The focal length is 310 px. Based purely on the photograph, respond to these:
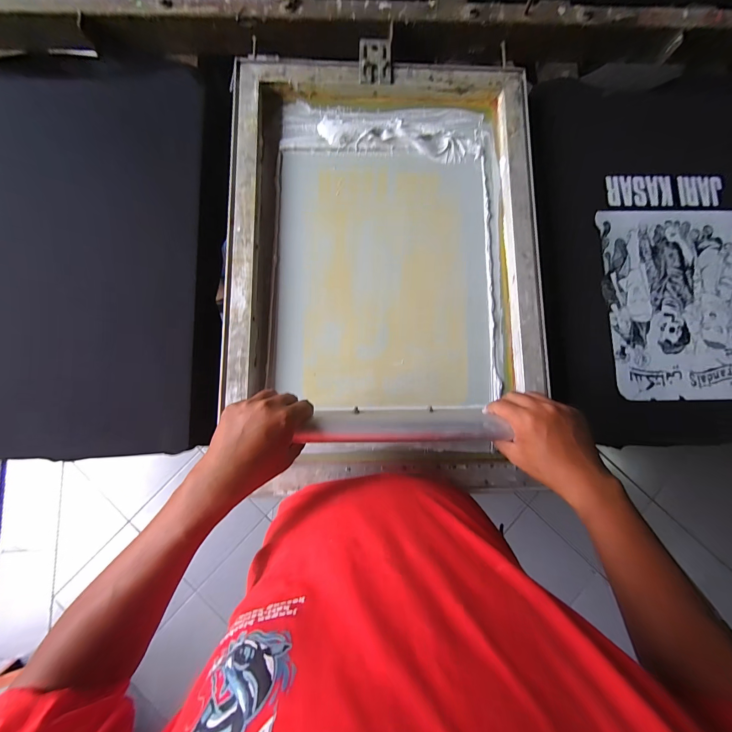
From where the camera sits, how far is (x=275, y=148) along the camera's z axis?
50.5 cm

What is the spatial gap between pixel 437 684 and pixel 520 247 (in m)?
0.514

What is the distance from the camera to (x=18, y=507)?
127.0cm

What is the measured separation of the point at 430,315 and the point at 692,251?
45.9cm

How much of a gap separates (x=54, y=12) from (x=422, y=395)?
809 mm

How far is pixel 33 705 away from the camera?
0.728 feet

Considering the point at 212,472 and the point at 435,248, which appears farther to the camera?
the point at 435,248

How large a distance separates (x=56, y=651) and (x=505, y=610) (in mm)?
349

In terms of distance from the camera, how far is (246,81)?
0.489 m

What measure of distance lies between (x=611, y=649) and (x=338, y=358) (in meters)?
0.394

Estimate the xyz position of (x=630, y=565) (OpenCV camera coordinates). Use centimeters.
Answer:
(24.6, 18.6, 29.0)

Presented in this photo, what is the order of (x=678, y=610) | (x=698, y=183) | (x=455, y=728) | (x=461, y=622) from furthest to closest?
(x=698, y=183) > (x=678, y=610) > (x=461, y=622) > (x=455, y=728)

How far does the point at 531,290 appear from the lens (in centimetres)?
47.0

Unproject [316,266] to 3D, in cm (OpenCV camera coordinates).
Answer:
(-7.7, -15.6, 48.7)

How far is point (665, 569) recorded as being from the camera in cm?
28.4

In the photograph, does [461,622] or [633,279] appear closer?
[461,622]

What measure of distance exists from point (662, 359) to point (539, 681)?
52.9 cm

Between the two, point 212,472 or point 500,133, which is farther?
point 500,133

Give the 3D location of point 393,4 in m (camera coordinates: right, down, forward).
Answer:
(0.044, -0.579, 0.497)

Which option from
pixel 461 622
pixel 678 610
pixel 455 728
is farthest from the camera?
pixel 678 610

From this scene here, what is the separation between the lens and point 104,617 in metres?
0.256

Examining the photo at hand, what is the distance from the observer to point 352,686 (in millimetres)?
164

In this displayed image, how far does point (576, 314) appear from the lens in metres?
0.502
